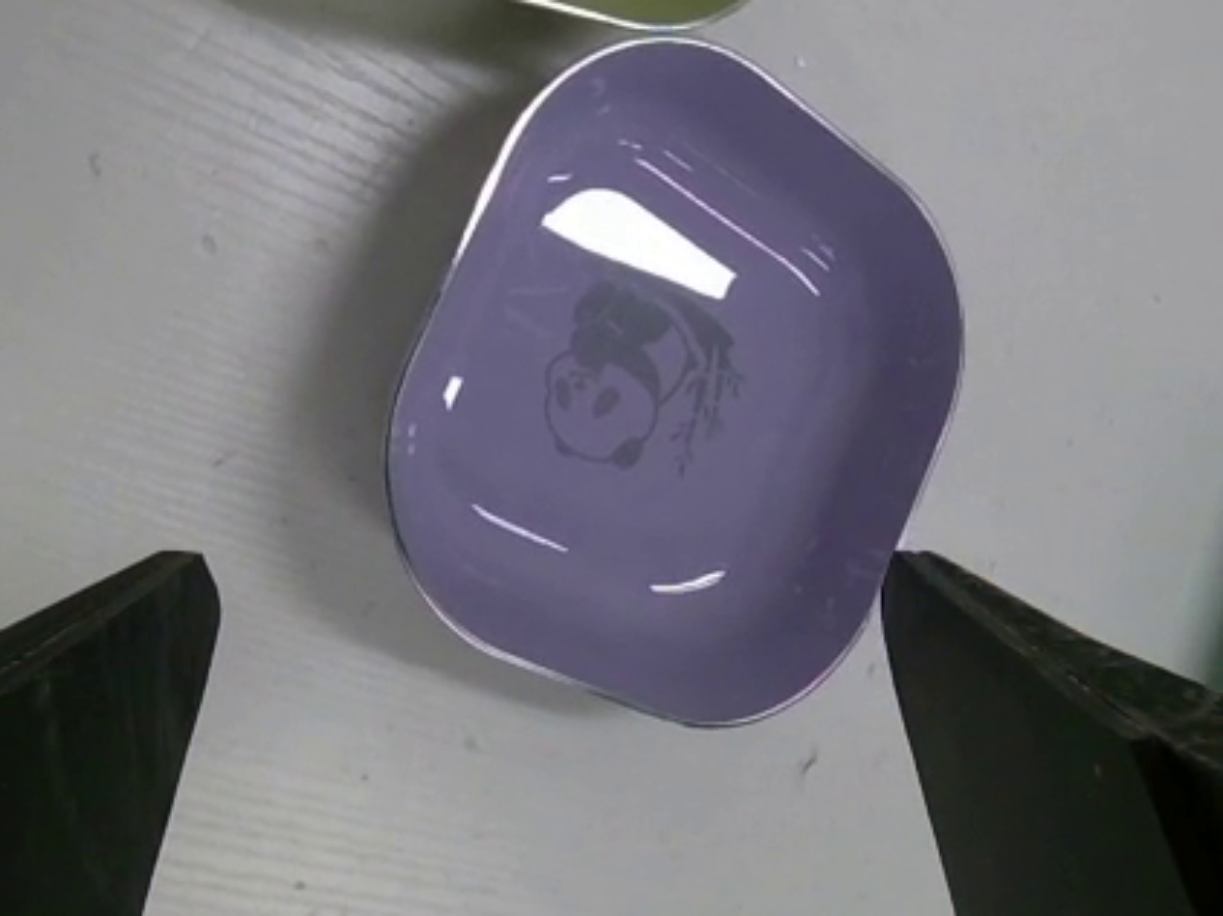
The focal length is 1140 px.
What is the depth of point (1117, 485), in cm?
38.8
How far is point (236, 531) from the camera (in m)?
0.244
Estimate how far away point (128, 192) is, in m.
0.226
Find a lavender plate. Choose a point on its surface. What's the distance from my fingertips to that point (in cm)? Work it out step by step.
Where the fingertips would meet: at (543, 575), depth ≈ 14.9 cm
Lavender plate: at (673, 407), depth ≈ 29.4 cm
Forward = object depth - fingertip depth = 29.4 - 14.9 = 14.5 cm
Right of the fingertips ≈ 2.8 cm
Down from the fingertips ≈ -2.8 cm
Total distance = √(forward² + right² + down²) = √(14.5² + 2.8² + (-2.8)²) = 15.0 cm
